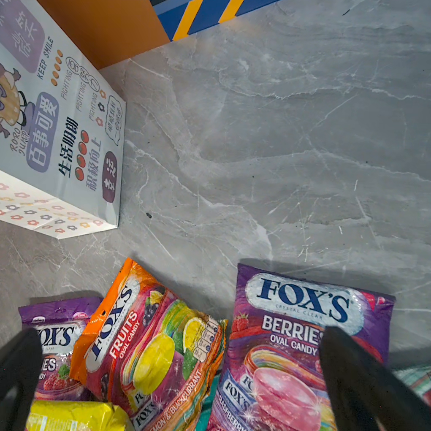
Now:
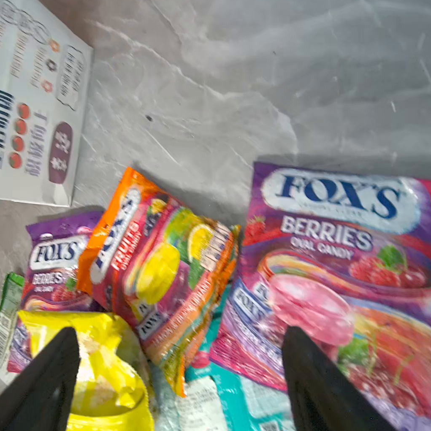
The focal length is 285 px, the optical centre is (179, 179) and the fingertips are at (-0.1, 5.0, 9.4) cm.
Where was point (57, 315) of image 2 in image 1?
[57, 404]
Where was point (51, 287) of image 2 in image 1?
[43, 375]
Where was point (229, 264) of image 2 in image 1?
[218, 356]
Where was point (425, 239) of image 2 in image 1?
[368, 340]
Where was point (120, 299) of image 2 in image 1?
[117, 388]
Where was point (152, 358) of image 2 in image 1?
out of view
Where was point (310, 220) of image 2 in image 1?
[284, 320]
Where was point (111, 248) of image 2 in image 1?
[110, 335]
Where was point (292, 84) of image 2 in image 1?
[267, 203]
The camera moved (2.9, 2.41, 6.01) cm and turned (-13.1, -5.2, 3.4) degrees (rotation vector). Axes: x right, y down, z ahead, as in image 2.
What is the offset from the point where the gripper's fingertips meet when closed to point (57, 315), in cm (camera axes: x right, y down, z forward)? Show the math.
Same point in image 1: (57, 404)
Lens distortion: small
Corrected for the turn = (57, 404) rotated by (13.1, 5.2, -3.4) degrees = (110, 313)
Parallax in x = 110 - 57 = 53 px
Pixels from centre = 110 - 179 = -69 px
Depth = (focal length · move right - pixels from centre · move ahead) / parallax = (285 · 2.9 - (-69) · 6.01) / 53 = (826.5 - (-414.69)) / 53 = 1241.19 / 53 = 23.4 cm
Right of the camera ≈ -10.0 cm
Down from the camera ≈ 10.5 cm
Offset = (right, down, depth) - fingertips = (-10.0, 10.5, 23.4) - (-0.1, 5.0, 9.4) = (-9.9, 5.5, 14.0) cm
Between the fingers? no
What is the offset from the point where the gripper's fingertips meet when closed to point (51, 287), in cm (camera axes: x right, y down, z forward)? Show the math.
Same point in image 1: (43, 375)
Lens distortion: small
Corrected for the turn = (43, 375) rotated by (13.1, 5.2, -3.4) degrees = (95, 292)
Parallax in x = 95 - 51 = 44 px
Pixels from centre = 95 - 179 = -84 px
Depth = (focal length · move right - pixels from centre · move ahead) / parallax = (285 · 2.9 - (-84) · 6.01) / 44 = (826.5 - (-504.84)) / 44 = 1331.34 / 44 = 30.3 cm
Right of the camera ≈ -13.5 cm
Down from the camera ≈ 10.8 cm
Offset = (right, down, depth) - fingertips = (-13.5, 10.8, 30.3) - (-0.1, 5.0, 9.4) = (-13.4, 5.8, 20.9) cm
Between the fingers? no
